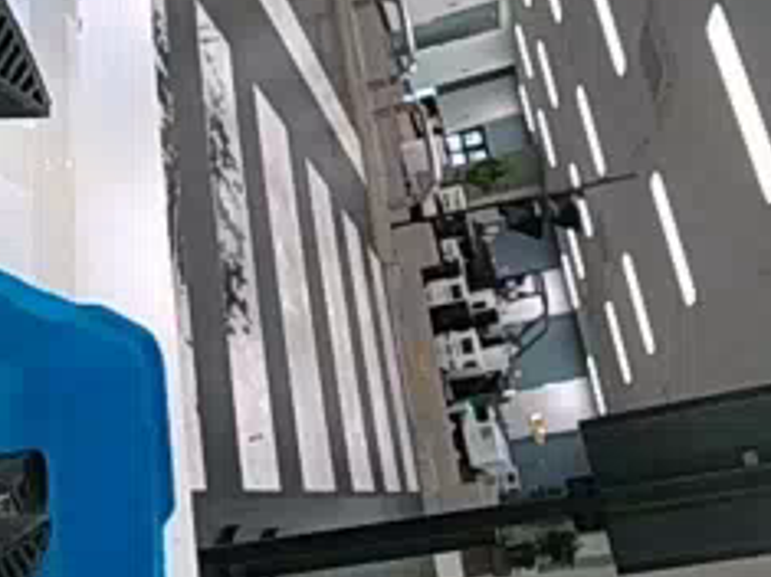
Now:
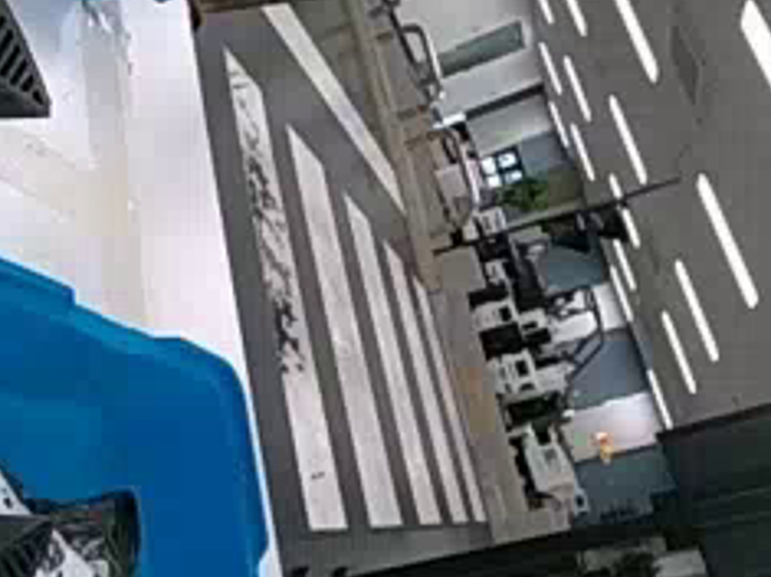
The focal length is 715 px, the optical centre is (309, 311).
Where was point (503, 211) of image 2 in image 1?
[464, 190]
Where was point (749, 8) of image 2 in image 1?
[716, 13]
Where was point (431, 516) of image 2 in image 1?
[365, 484]
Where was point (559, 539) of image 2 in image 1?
[484, 514]
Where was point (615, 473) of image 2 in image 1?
[547, 453]
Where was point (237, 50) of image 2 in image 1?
[208, 4]
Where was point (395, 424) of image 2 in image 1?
[337, 392]
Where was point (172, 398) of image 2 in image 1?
[91, 362]
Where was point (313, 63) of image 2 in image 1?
[286, 24]
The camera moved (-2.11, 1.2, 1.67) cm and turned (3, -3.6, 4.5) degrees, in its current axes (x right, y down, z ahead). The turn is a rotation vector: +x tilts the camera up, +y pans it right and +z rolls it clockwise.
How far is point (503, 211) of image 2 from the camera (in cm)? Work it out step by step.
Match in image 1: (464, 190)
Lens distortion: small
Corrected for the turn = (464, 190) rotated by (-3, 3.6, -4.5) degrees = (502, 213)
Shift in y = 213 − 211 = 2 px, too small to triangulate
Depth by eye ≈ 820.3 cm
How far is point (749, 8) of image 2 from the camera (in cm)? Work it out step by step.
Match in image 1: (716, 13)
Lens distortion: small
Corrected for the turn = (716, 13) rotated by (-3, 3.6, -4.5) degrees = (744, 13)
Shift in x = 744 − 749 = -5 px, too small to triangulate
Depth by eye ≈ 420.3 cm
